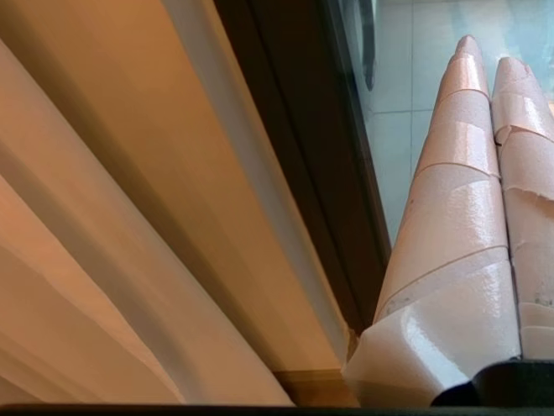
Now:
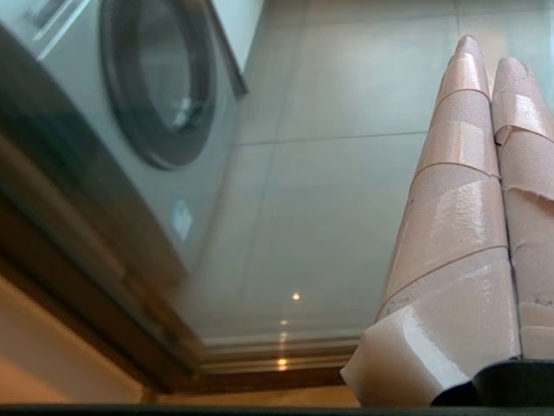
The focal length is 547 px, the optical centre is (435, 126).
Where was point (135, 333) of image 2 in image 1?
[332, 252]
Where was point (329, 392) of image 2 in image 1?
hidden
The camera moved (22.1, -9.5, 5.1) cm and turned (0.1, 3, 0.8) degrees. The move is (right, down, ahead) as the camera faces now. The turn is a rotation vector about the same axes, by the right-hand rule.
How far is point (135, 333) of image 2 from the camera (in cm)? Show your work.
Same point in image 1: (332, 252)
Lens distortion: small
With the camera's turn undone = (332, 252) rotated by (-0.1, -3, -0.8) degrees = (304, 256)
Disparity in x = 304 - 135 = 169 px
Pixels from centre = 304 - 435 = -131 px
Depth = (focal length * move right - pixels from centre * move ahead) / disparity = (547 * 22.1 - (-131) * 5.1) / 169 = (12088.7 - (-668.1)) / 169 = 12756.8 / 169 = 75.5 cm
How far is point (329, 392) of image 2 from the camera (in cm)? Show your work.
Same point in image 1: hidden, so can't triangulate
Estimated depth ~ 97.0 cm
